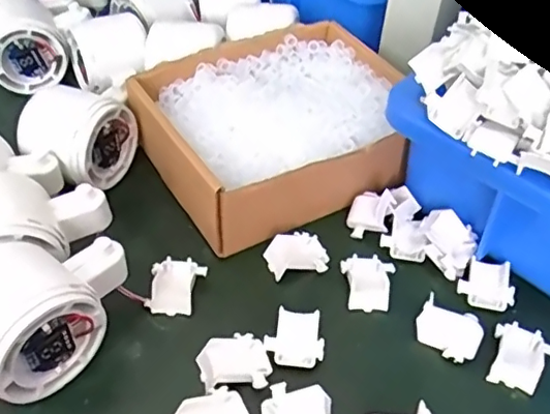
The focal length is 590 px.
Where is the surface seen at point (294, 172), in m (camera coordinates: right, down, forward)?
(0.011, -0.019, 0.329)

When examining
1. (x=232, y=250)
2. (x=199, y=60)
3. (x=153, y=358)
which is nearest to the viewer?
(x=153, y=358)

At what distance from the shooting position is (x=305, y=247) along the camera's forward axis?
34.1 centimetres

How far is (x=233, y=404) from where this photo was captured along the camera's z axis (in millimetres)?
272

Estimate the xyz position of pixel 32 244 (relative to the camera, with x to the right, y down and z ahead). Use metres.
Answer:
(-0.117, 0.018, 0.284)

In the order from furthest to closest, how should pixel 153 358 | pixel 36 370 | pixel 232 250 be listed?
1. pixel 232 250
2. pixel 153 358
3. pixel 36 370

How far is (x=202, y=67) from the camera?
1.317ft

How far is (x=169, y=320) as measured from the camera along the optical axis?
1.021 ft

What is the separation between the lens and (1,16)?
43.8 cm

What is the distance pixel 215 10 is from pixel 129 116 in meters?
0.154

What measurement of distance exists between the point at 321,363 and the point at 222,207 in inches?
3.78

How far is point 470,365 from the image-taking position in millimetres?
296

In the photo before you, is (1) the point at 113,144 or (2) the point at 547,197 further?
(1) the point at 113,144

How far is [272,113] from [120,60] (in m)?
0.126

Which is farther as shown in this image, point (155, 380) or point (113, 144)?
point (113, 144)

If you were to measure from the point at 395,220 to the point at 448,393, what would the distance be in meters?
0.107

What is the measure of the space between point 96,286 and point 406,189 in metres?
0.192

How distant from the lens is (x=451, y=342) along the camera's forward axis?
30.1 centimetres

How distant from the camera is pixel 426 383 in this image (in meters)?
0.292

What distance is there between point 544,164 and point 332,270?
125 mm

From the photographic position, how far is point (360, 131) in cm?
36.6

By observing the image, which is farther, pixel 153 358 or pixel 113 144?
pixel 113 144

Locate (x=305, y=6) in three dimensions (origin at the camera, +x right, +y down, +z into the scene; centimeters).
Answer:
(2.6, -17.2, 50.5)
